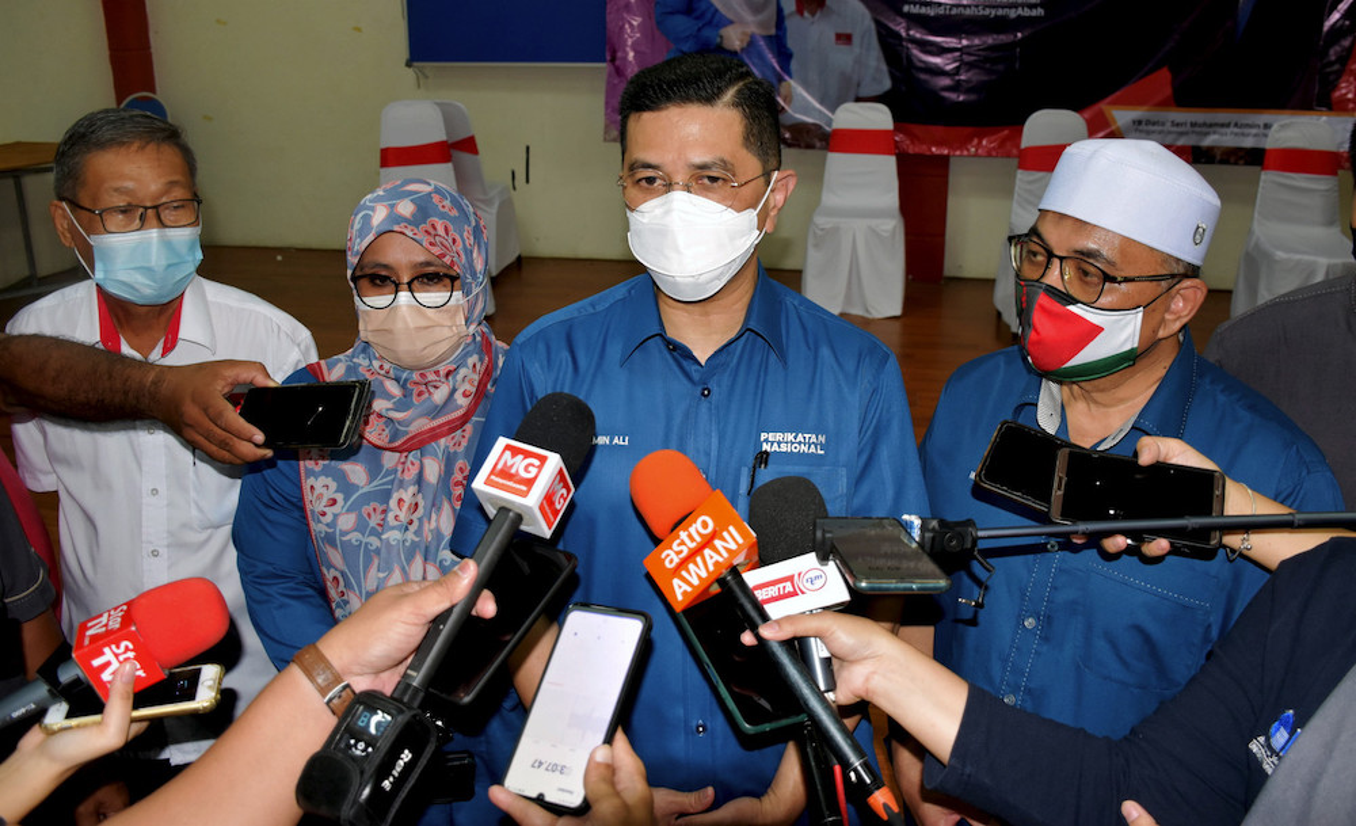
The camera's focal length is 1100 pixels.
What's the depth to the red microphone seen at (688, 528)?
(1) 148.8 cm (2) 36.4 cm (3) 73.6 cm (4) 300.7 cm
3

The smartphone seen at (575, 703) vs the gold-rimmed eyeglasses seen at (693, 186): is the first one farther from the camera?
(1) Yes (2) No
2

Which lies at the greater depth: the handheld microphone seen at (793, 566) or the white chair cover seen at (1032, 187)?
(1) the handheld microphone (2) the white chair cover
2

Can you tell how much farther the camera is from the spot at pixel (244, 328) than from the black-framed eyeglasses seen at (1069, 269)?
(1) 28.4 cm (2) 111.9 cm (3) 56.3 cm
1

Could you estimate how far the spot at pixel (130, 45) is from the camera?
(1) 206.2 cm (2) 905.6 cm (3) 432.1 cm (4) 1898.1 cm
3

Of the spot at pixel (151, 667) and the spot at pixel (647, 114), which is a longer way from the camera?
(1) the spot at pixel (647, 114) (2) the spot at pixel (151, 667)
1

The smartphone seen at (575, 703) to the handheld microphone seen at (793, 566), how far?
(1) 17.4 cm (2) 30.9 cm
1

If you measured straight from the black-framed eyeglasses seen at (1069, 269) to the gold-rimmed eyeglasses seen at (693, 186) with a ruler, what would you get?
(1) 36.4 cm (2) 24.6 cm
1

